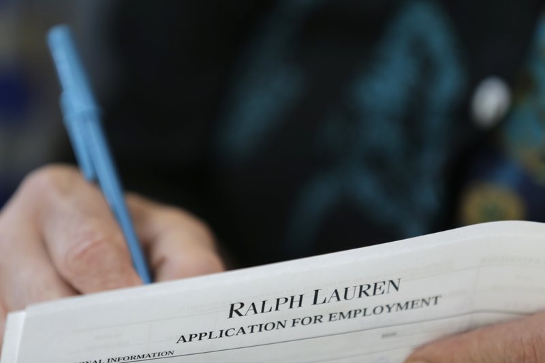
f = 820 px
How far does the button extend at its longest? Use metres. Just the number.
0.024

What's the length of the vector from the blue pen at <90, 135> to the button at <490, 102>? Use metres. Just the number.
0.179

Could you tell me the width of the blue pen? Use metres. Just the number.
0.012

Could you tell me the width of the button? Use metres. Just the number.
0.017

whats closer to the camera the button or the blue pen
blue pen

